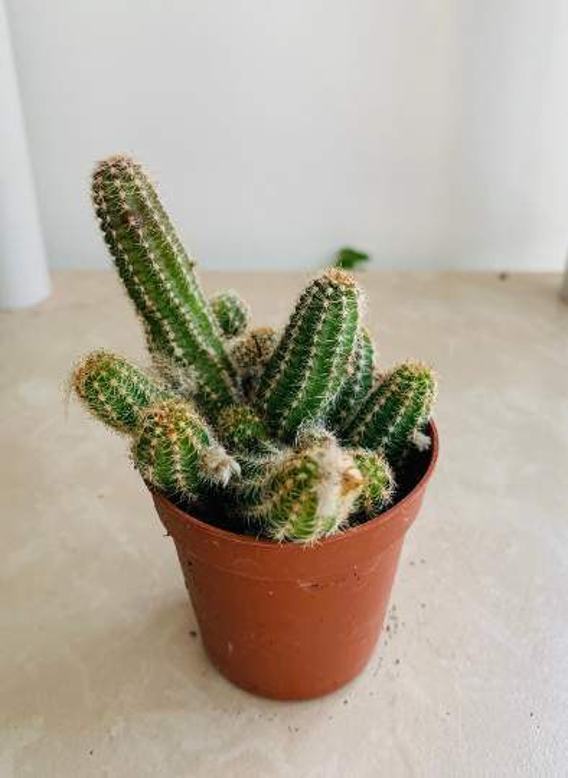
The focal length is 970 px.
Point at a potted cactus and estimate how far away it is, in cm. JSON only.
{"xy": [264, 450], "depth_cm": 22.0}
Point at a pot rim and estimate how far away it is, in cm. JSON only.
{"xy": [320, 540], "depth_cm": 20.3}
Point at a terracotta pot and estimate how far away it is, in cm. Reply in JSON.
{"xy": [294, 594], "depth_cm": 21.8}
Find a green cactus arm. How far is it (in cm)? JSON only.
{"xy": [159, 274], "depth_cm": 22.1}
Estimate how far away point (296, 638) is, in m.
0.229
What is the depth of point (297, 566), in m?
0.208
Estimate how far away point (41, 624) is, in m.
0.269
